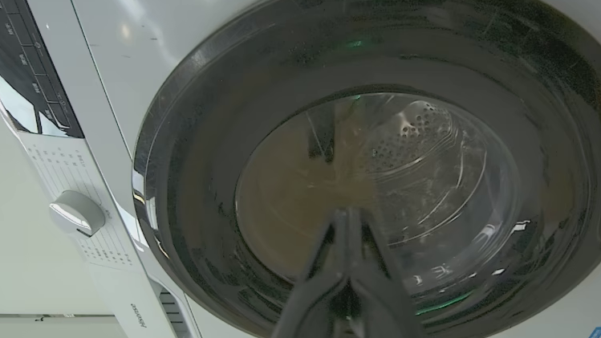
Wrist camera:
Q: what is distance of the surface at x=220, y=324 to the camera
Use inches. Roughly is fine.
A: 22 inches
Q: What distance separates the surface at x=168, y=284 from the surface at x=483, y=235? Use inches. Roughly is fine.
A: 16 inches
Q: How much more remote from the camera is the surface at x=168, y=284 than the surface at x=425, y=60? Use inches. Roughly is fine.
A: 9 inches
Q: The surface at x=127, y=164 is how far from the surface at x=213, y=143? Use inches. Roughly is fine.
A: 5 inches
Q: Give the depth of the surface at x=331, y=156 relative to the camera. Use inches. Roughly is fine.
A: 17 inches
Q: Which is the closer of the two, the surface at x=127, y=164 or the surface at x=213, y=143?
A: The surface at x=213, y=143
